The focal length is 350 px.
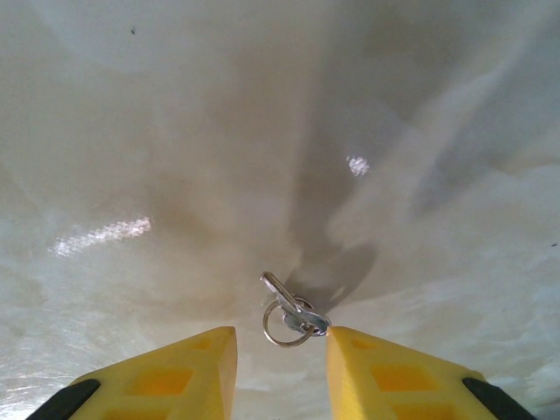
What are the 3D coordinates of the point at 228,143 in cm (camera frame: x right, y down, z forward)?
(-1.1, -1.5, 7.5)

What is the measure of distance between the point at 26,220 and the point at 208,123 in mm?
49

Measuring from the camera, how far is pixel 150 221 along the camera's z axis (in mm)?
82

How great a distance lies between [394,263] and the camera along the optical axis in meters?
0.097

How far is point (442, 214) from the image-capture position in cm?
9.0

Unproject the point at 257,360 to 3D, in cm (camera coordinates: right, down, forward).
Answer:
(-0.7, 4.8, 11.1)

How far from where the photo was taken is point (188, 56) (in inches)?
2.58

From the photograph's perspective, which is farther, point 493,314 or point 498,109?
point 493,314

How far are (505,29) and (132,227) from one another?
0.301ft

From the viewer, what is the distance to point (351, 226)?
8.9 cm

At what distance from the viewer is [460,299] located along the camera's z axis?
10.7 centimetres

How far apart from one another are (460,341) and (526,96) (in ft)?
0.268

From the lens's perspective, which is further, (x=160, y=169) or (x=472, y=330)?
(x=472, y=330)

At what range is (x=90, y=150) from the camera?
0.237 ft

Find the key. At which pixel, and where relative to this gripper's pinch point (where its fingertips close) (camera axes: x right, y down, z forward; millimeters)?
[293,310], offset (3, -8, 3)

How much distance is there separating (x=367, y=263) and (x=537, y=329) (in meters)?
0.074

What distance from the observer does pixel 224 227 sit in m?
0.085
